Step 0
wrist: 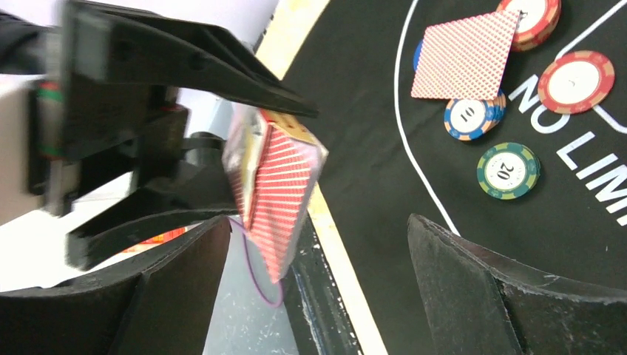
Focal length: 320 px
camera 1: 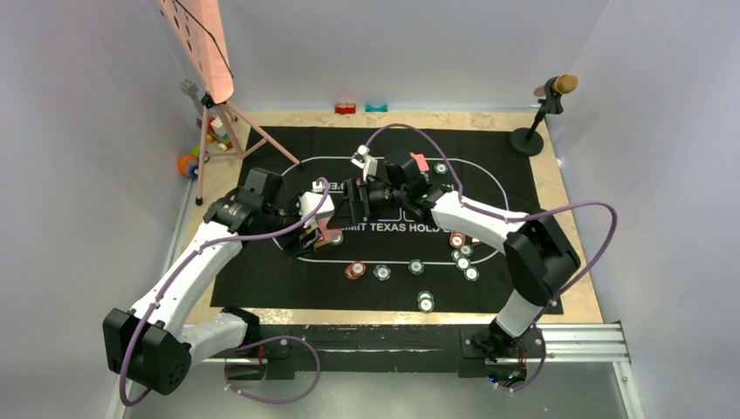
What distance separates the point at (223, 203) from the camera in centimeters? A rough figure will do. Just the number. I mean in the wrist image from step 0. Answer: 20
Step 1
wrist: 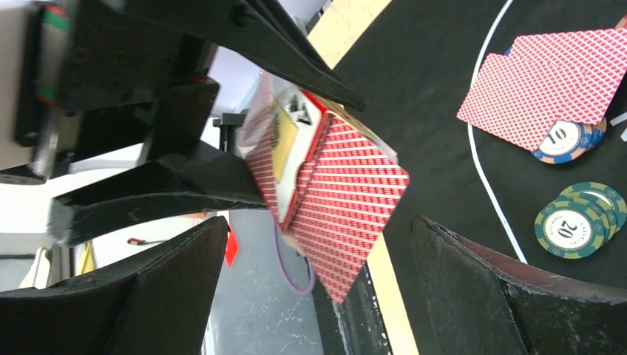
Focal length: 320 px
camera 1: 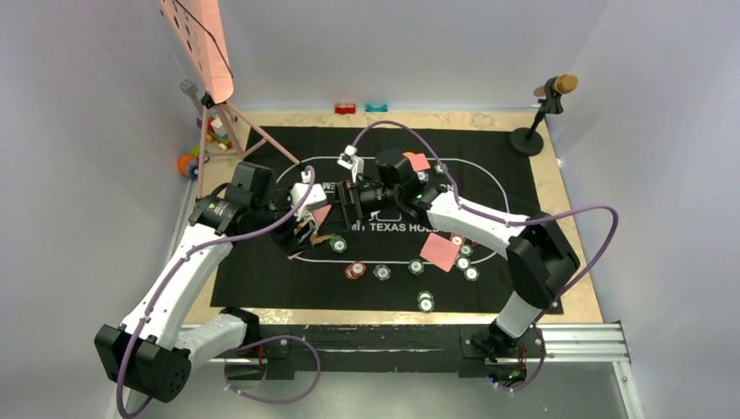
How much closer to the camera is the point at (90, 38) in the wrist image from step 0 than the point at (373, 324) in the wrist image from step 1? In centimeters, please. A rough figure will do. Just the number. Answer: 26
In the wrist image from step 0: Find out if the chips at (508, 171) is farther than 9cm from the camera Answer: yes
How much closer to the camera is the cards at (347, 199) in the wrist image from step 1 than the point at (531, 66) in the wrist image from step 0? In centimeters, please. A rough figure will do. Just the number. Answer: 10
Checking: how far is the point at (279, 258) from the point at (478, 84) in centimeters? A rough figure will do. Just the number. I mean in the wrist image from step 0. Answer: 20
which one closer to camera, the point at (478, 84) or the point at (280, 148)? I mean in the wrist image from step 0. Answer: point at (280, 148)
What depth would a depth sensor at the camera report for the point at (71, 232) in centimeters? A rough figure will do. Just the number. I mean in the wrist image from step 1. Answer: 12
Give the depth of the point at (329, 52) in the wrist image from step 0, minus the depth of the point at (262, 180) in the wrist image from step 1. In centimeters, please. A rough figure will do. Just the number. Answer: 23
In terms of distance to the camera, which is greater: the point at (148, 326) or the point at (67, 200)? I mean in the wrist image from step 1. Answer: point at (67, 200)
